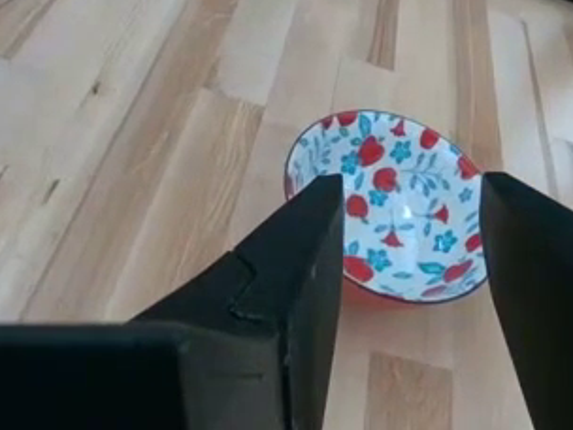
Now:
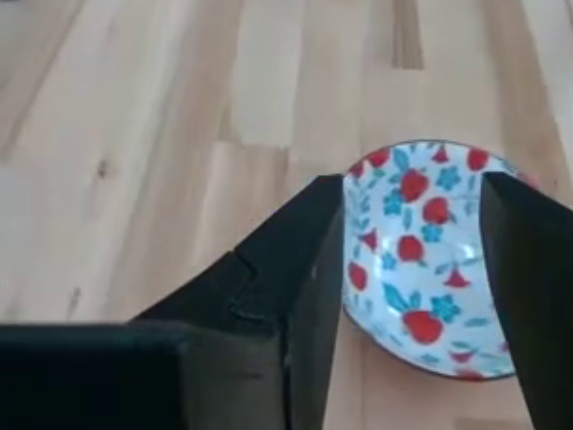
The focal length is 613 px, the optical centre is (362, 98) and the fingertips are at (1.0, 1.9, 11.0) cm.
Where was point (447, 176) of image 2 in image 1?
[401, 149]
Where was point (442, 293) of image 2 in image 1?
[377, 247]
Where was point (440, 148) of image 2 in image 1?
[399, 122]
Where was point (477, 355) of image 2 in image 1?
[399, 298]
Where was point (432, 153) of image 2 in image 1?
[392, 126]
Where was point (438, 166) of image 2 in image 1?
[394, 139]
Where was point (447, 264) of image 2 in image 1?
[386, 226]
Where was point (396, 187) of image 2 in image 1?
[355, 149]
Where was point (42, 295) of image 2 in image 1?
[23, 177]
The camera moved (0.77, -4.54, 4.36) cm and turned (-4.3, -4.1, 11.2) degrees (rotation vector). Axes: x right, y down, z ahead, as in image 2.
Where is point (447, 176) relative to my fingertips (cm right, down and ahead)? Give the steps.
In image 1: (401, 149)
Lens distortion: small
Corrected for the turn = (401, 149) rotated by (4.3, 4.1, -11.2) degrees = (450, 90)
Disparity in y = 90 - 176 = -86 px
Pixels from centre = 90 - 98 = -8 px
Depth = (focal length * move down - pixels from centre * move ahead) / disparity = (613 * (-4.54) - (-8) * 4.36) / (-86) = (-2783.02 - (-34.88)) / (-86) = -2748.14 / (-86) = 32.0 cm
Right of the camera = (x - centre x) * depth / focal length = (447 - 362) * 32.0 / 613 = 4.4 cm
Down from the camera = (y - centre y) * depth / focal length = (176 - 98) * 32.0 / 613 = 4.1 cm
Offset = (right, down, depth) - fingertips = (4.4, 4.1, 32.0) - (1.0, 1.9, 11.0) = (3.4, 2.2, 21.0) cm
Would closing now pinch that exact spot? no
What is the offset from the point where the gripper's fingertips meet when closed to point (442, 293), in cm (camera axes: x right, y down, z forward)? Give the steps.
In image 1: (377, 247)
Lens distortion: small
Corrected for the turn = (377, 247) rotated by (4.3, 4.1, -11.2) degrees = (444, 190)
Disparity in y = 190 - 293 = -103 px
Pixels from centre = 190 - 98 = 92 px
Depth = (focal length * move down - pixels from centre * move ahead) / disparity = (613 * (-4.54) - 92 * 4.36) / (-103) = (-2783.02 - 401.12) / (-103) = -3184.14 / (-103) = 30.9 cm
Right of the camera = (x - centre x) * depth / focal length = (442 - 362) * 30.9 / 613 = 4.0 cm
Down from the camera = (y - centre y) * depth / focal length = (293 - 98) * 30.9 / 613 = 9.8 cm
Offset = (right, down, depth) - fingertips = (4.0, 9.8, 30.9) - (1.0, 1.9, 11.0) = (3.0, 7.9, 19.9) cm
Would closing now pinch that exact spot? no
